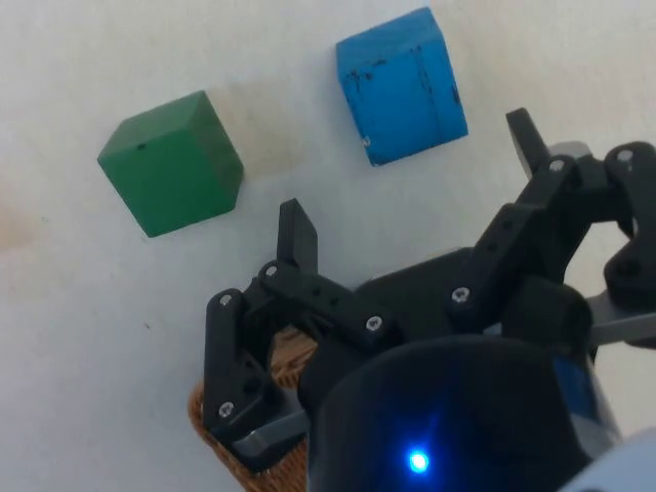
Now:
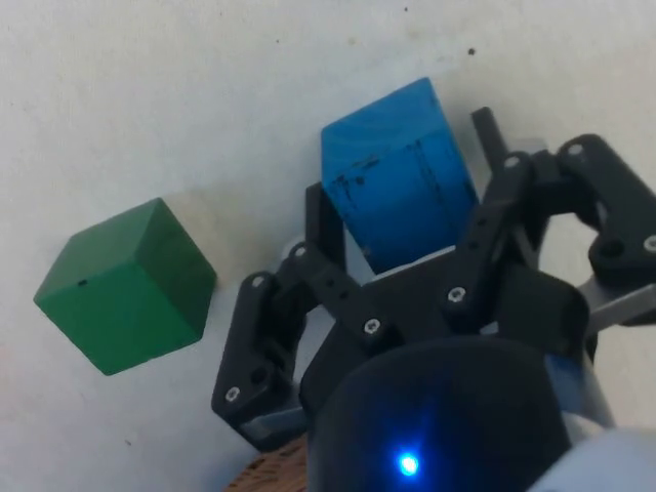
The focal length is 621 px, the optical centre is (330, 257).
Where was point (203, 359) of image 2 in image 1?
[223, 248]
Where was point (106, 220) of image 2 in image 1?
[154, 108]
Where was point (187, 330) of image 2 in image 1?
[224, 197]
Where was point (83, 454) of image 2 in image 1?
[105, 335]
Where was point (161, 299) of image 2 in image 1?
[205, 167]
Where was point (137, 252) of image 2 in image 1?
[190, 123]
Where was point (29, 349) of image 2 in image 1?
[70, 227]
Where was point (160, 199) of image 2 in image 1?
[203, 91]
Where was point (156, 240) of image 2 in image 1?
[201, 120]
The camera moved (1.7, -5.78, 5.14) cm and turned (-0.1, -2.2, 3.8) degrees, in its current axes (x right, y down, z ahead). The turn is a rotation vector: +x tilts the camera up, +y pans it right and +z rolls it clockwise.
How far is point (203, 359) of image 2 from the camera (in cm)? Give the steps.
In image 1: (223, 248)
Lens distortion: small
Without the rotation = (223, 248) rotated by (0.1, 2.2, -3.8) degrees = (247, 253)
Disparity in y = 253 − 359 = -106 px
Pixels from centre = 253 − 257 = -4 px
Depth = (focal length × move down − pixels from centre × move ahead) / disparity = (621 × (-5.78) − (-4) × 5.14) / (-106) = (-3589.38 − (-20.56)) / (-106) = -3568.82 / (-106) = 33.7 cm
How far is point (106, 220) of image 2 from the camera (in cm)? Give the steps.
In image 1: (154, 108)
Lens distortion: small
Without the rotation = (154, 108) rotated by (0.1, 2.2, -3.8) degrees = (170, 119)
Disparity in y = 119 − 220 = -101 px
Pixels from centre = 119 − 257 = -138 px
Depth = (focal length × move down − pixels from centre × move ahead) / disparity = (621 × (-5.78) − (-138) × 5.14) / (-101) = (-3589.38 − (-709.32)) / (-101) = -2880.06 / (-101) = 28.5 cm
